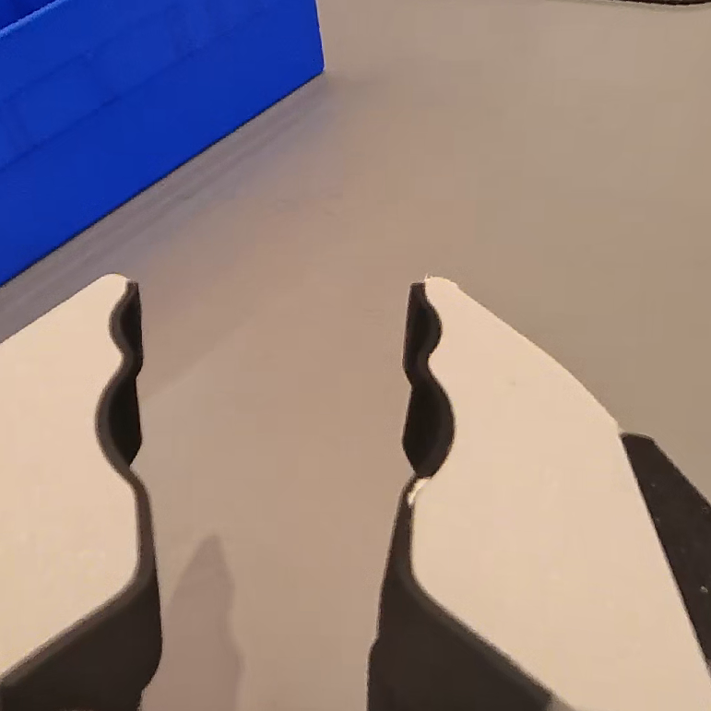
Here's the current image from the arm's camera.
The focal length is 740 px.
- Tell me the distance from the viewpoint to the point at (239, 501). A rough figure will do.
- 23 cm.
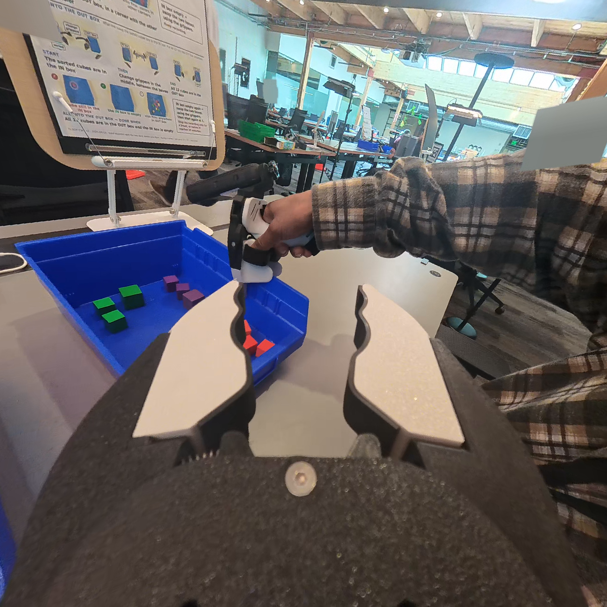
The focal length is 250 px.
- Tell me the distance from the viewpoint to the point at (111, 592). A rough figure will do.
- 4 cm.
